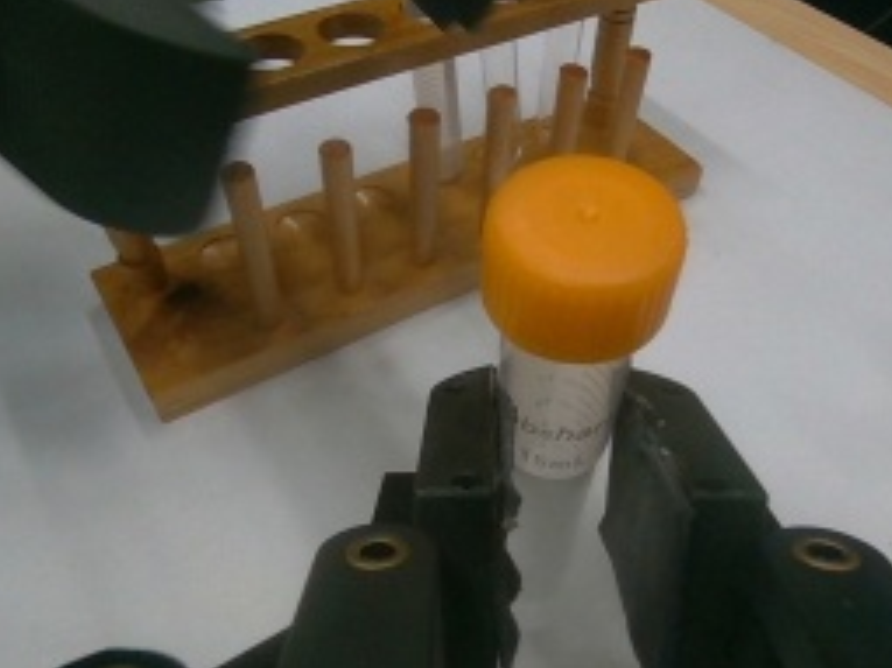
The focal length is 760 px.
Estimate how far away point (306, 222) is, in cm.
29.1
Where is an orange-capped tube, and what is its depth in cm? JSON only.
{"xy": [582, 225], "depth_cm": 6.3}
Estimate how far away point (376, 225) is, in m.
0.290
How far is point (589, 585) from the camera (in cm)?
21.9
